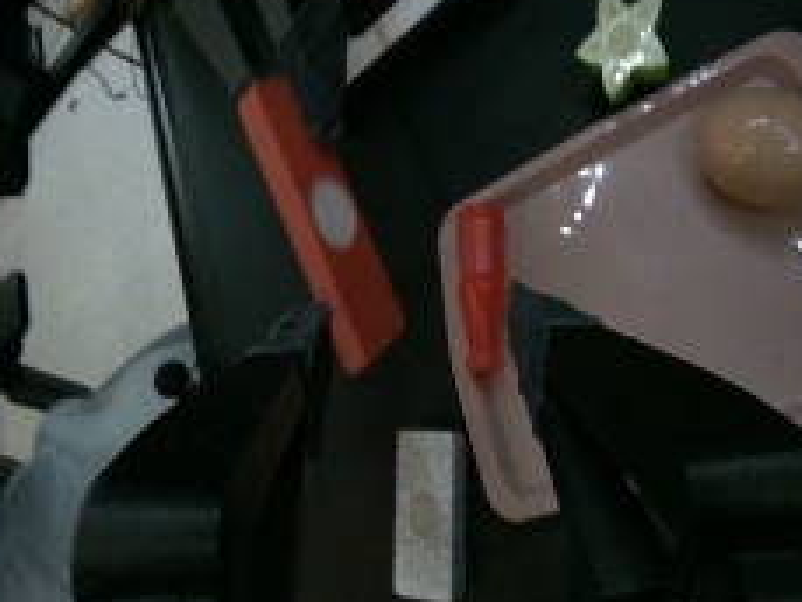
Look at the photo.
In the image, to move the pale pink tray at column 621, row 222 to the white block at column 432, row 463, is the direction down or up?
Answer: Down.
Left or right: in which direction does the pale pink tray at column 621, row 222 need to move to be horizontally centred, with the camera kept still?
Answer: Left.
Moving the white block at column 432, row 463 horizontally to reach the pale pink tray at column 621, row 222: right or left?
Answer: Right.
